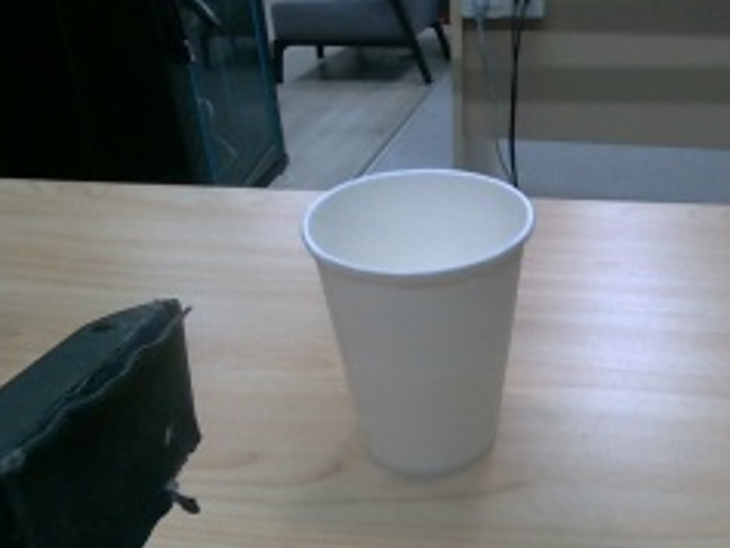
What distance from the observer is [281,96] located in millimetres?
3196

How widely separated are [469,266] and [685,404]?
13.3 centimetres

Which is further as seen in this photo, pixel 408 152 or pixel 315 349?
pixel 408 152

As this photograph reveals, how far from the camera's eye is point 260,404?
28.2cm

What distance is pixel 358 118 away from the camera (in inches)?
111.57

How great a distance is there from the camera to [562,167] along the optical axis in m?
2.180

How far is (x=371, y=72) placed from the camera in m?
3.533

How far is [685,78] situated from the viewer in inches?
52.37

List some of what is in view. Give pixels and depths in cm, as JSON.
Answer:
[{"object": "cup", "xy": [420, 321], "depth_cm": 19.4}]

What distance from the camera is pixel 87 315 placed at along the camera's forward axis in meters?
0.358

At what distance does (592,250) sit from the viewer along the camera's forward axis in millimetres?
370

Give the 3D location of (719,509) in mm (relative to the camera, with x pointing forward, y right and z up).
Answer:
(209, 118, -79)

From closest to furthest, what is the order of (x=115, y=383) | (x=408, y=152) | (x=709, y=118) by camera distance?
(x=115, y=383) → (x=709, y=118) → (x=408, y=152)

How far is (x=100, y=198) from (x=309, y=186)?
5.682 ft

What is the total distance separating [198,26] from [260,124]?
448 millimetres

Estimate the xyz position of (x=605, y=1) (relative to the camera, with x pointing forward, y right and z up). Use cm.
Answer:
(130.7, 48.4, 55.0)

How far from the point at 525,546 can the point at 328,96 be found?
3.085 m

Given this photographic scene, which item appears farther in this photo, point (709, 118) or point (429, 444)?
point (709, 118)
